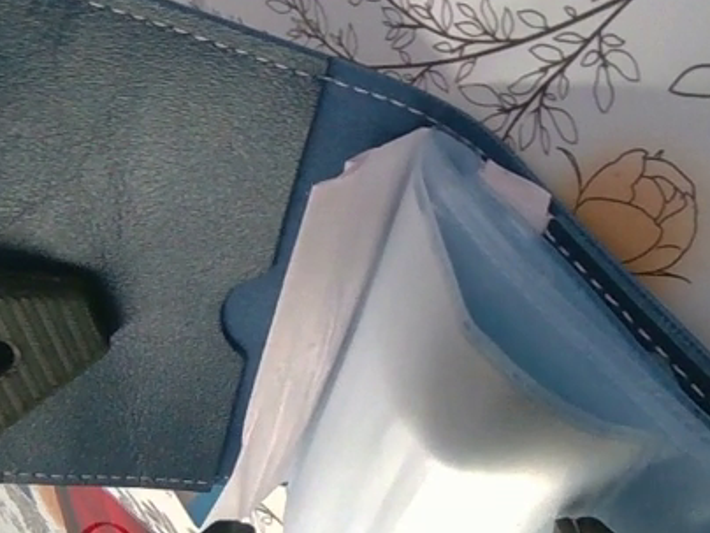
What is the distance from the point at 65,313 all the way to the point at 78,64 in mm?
43

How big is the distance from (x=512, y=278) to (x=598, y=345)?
0.046ft

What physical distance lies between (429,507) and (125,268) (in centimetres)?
6.8

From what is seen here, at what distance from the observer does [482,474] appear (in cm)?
9.8

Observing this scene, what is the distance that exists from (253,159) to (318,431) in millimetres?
46

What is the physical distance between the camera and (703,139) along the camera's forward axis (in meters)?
0.09

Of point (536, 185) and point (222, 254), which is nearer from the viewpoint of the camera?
point (536, 185)

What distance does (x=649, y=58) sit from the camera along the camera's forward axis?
3.53 inches

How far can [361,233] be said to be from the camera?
11.2 centimetres

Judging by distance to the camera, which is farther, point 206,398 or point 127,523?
point 127,523

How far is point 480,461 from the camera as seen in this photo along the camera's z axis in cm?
9.8

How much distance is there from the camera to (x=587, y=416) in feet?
0.30

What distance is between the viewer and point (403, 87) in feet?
0.38

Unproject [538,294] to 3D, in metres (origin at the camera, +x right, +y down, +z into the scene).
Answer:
(0.024, 0.004, 0.097)

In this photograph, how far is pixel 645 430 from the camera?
9.1 centimetres

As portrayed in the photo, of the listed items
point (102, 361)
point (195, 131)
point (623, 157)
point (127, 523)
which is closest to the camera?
point (623, 157)

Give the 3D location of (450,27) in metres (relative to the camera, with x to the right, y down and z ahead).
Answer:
(0.014, -0.035, 0.110)

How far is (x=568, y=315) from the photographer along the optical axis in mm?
96

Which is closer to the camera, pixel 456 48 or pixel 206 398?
pixel 456 48

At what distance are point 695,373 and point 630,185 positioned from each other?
2.6cm

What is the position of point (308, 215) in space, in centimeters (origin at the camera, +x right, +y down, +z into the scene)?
(-0.7, -0.8, 11.7)

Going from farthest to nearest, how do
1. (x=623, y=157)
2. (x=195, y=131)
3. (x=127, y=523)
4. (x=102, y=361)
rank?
(x=127, y=523) → (x=102, y=361) → (x=195, y=131) → (x=623, y=157)

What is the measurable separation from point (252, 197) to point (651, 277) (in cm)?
6.7
